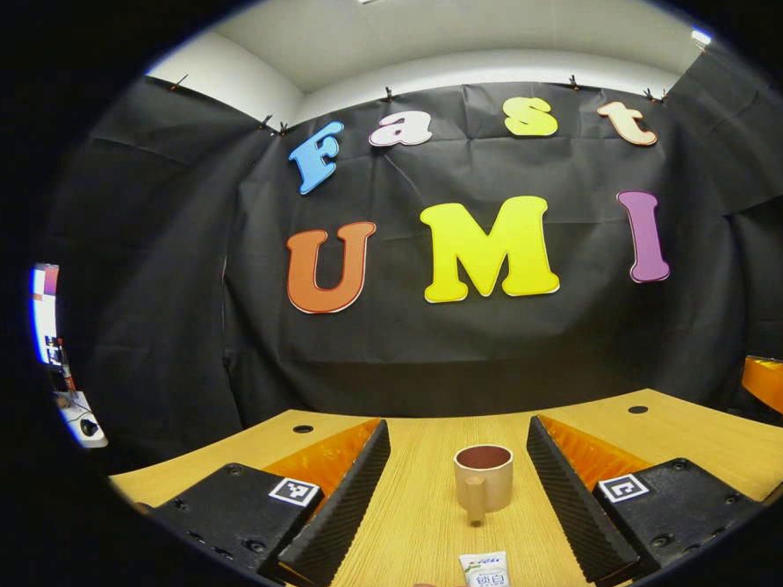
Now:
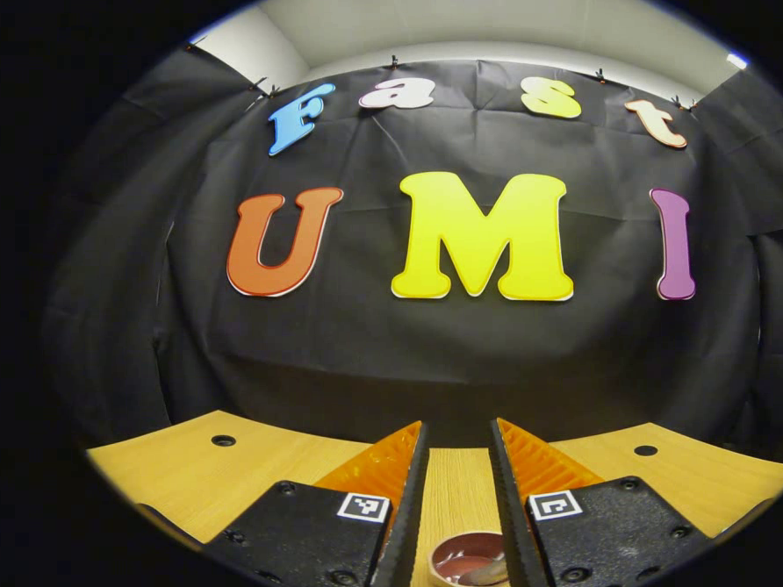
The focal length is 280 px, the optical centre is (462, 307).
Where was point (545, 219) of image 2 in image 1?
[533, 232]
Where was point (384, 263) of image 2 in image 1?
[416, 279]
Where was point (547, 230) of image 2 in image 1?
[535, 240]
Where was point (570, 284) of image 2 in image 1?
[556, 280]
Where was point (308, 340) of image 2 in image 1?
[367, 341]
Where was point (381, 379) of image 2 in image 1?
[425, 363]
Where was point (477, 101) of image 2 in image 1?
[468, 130]
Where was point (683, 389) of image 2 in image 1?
[673, 356]
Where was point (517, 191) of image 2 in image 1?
[509, 213]
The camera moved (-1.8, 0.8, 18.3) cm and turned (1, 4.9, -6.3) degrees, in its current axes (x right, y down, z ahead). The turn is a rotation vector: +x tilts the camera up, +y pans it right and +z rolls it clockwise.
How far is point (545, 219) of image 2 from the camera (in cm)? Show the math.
Same point in image 1: (533, 232)
Lens distortion: too large to triangulate
Depth by eye ≈ 51.6 cm
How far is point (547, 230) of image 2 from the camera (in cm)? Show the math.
Same point in image 1: (535, 240)
Lens distortion: too large to triangulate
Depth by eye ≈ 51.5 cm
